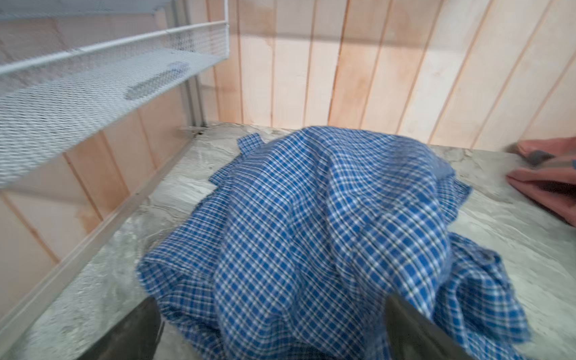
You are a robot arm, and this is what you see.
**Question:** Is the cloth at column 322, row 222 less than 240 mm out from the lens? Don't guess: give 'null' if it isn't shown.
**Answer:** Yes

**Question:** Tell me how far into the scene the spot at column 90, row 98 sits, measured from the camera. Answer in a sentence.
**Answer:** The depth is 145 mm.

